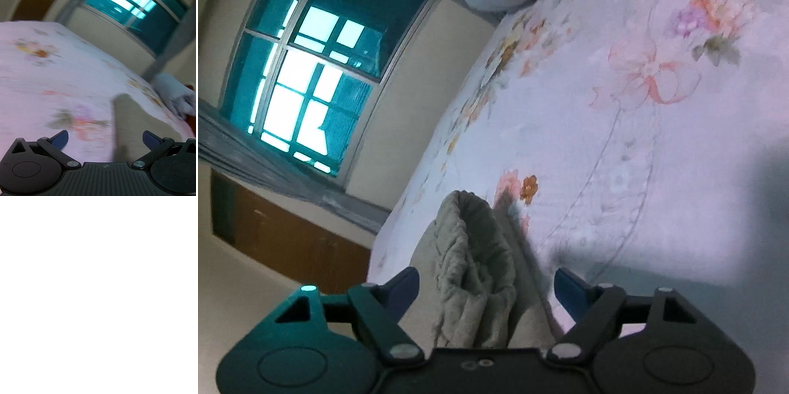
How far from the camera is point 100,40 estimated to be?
5.161ft

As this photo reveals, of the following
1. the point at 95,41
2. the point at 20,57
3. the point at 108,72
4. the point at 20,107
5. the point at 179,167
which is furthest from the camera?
the point at 95,41

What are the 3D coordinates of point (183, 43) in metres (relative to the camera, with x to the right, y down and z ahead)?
(1.467, -0.998, 1.384)

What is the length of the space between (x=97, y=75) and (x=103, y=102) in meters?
0.18

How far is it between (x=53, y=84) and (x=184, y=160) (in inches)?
10.32

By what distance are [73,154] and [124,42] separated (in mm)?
1793

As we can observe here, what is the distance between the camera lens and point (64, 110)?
200mm

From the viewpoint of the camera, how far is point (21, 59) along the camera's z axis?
24.2cm

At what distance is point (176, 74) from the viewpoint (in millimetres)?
1709

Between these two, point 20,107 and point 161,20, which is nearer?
point 20,107

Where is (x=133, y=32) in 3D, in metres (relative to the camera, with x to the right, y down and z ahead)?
(0.546, -1.084, 1.565)

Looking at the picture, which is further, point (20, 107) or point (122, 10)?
point (122, 10)

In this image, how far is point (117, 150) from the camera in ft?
0.64

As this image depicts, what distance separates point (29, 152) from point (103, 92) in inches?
12.26

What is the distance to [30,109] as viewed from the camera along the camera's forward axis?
156 mm

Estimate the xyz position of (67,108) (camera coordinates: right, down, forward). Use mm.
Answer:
(-59, 19, 210)

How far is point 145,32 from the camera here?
1.54 metres

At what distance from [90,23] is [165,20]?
1.29m

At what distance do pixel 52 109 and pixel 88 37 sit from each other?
1.66 metres

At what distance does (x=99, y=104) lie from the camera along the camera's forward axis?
0.963 ft

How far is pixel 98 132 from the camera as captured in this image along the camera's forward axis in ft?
0.68

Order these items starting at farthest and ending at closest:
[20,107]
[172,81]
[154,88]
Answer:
[154,88], [172,81], [20,107]

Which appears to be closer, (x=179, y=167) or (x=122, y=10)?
(x=179, y=167)
